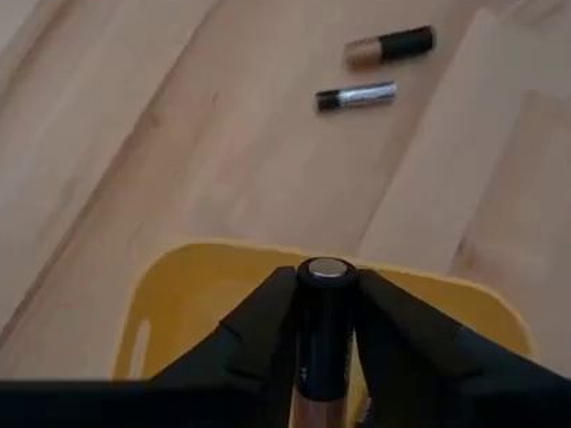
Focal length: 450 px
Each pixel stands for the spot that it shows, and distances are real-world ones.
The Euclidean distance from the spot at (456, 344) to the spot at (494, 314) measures 12 cm.
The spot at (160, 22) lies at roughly 26 cm from the camera.
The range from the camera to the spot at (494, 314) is 18 cm.
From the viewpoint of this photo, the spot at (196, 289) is 22 cm away.
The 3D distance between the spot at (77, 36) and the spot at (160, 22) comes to 5 cm.
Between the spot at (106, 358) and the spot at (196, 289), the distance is 6 cm.
